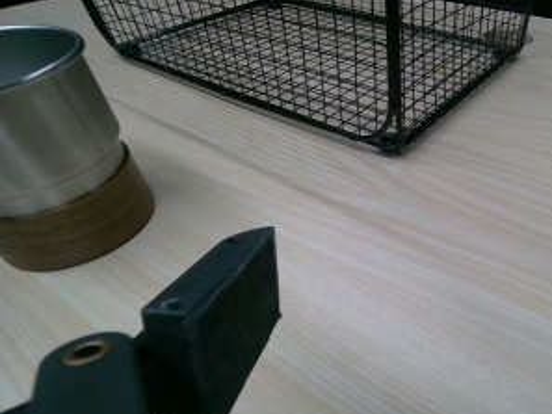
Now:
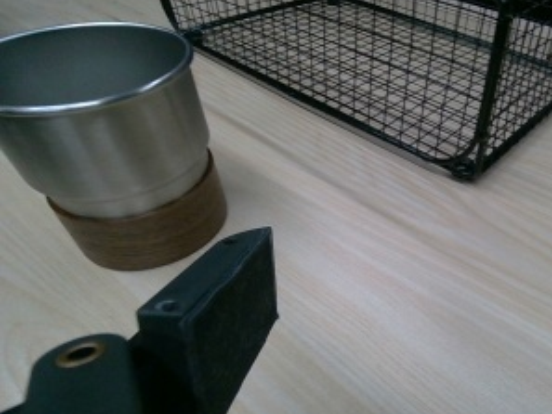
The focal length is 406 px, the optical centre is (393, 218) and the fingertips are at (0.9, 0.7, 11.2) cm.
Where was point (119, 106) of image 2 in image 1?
[3, 96]
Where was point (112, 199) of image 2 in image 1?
[18, 195]
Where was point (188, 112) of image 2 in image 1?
[86, 102]
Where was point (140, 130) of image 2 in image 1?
[33, 121]
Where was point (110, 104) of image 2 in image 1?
out of view
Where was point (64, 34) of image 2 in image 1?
out of view
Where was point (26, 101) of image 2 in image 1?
out of view
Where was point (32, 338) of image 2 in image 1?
out of view
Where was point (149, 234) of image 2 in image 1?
[63, 230]
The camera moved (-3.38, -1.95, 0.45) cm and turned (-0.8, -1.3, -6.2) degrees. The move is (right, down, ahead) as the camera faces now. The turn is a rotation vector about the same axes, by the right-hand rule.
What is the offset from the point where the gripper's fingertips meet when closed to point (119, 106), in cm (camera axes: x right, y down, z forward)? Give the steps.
Same point in image 1: (3, 96)
Lens distortion: small
Corrected for the turn = (3, 96) rotated by (0.8, 1.3, 6.2) degrees = (34, 52)
Shift in x = 34 - 119 = -85 px
Pixels from centre = 34 - 393 = -359 px
Depth = (focal length * move right - pixels from centre * move ahead) / shift = (406 * (-3.38) - (-359) * 0.45) / (-85) = (-1372.28 - (-161.55)) / (-85) = -1210.73 / (-85) = 14.2 cm
Right of the camera = (x - centre x) * depth / focal length = (119 - 393) * 14.2 / 406 = -9.6 cm
Down from the camera = (y - centre y) * depth / focal length = (106 - 218) * 14.2 / 406 = -3.9 cm
From the fingertips = (right, down, depth) - fingertips = (-9.6, -3.9, 14.2) - (0.9, 0.7, 11.2) = (-10.5, -4.6, 3.0) cm
Is that point where the fingertips would close? no
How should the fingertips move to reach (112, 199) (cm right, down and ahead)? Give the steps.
Same point in image 1: (18, 195)
Lens distortion: small
Corrected for the turn = (18, 195) rotated by (0.8, 1.3, 6.2) degrees = (39, 151)
Shift in x = 39 - 112 = -73 px
Pixels from centre = 39 - 393 = -354 px
Depth = (focal length * move right - pixels from centre * move ahead) / shift = (406 * (-3.38) - (-354) * 0.45) / (-73) = (-1372.28 - (-159.3)) / (-73) = -1212.98 / (-73) = 16.6 cm
Right of the camera = (x - centre x) * depth / focal length = (112 - 393) * 16.6 / 406 = -11.5 cm
Down from the camera = (y - centre y) * depth / focal length = (199 - 218) * 16.6 / 406 = -0.8 cm
From the fingertips = (right, down, depth) - fingertips = (-11.5, -0.8, 16.6) - (0.9, 0.7, 11.2) = (-12.4, -1.5, 5.4) cm
Is that point where the fingertips would close? no
